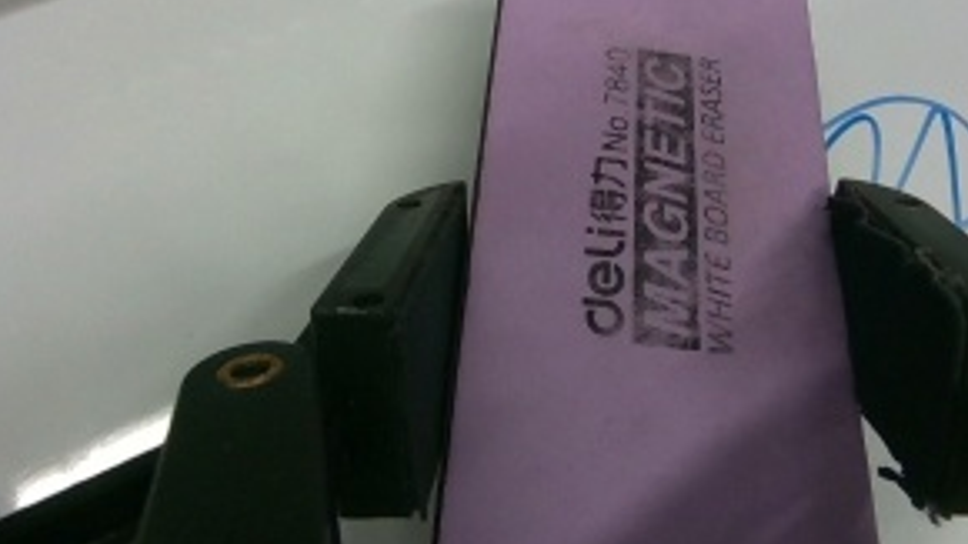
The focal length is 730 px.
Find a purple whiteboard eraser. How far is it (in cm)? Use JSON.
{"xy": [655, 488], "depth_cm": 7.7}
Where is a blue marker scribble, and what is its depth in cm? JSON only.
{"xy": [946, 125], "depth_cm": 15.0}
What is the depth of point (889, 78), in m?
0.153
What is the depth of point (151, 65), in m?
0.136
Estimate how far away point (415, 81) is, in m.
0.141
